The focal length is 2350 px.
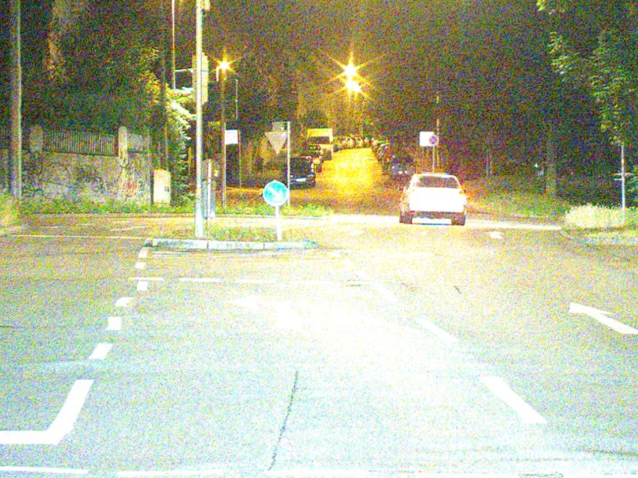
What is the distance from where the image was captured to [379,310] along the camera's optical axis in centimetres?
2405

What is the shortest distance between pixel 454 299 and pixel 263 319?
4.54 metres

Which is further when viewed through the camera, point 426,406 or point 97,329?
point 97,329

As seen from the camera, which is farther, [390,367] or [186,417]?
[390,367]

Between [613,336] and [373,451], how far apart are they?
351 inches

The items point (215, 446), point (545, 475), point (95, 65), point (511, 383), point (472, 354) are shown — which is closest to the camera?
point (545, 475)

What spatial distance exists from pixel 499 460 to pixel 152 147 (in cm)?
6255

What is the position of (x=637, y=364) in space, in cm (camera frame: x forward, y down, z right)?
(1815, 96, 247)

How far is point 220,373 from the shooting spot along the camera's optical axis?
669 inches

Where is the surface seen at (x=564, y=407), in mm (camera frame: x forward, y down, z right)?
(14886, 1064, 1560)

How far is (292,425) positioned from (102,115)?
194 feet

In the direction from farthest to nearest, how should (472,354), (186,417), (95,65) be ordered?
1. (95,65)
2. (472,354)
3. (186,417)

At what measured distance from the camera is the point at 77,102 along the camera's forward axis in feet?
235

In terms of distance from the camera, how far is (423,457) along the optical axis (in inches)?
488

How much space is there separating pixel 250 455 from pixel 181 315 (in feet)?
34.0

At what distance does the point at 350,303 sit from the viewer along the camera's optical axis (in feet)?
82.4

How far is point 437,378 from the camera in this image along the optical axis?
55.2 ft

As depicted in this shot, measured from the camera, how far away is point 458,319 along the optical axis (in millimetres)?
22625

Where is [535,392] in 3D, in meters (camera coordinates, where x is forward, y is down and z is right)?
(15.85, 1.03, 1.47)

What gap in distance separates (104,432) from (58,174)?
5726 centimetres

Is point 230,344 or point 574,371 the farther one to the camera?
point 230,344

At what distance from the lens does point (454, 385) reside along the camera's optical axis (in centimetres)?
1630

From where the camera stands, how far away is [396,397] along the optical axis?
1555cm
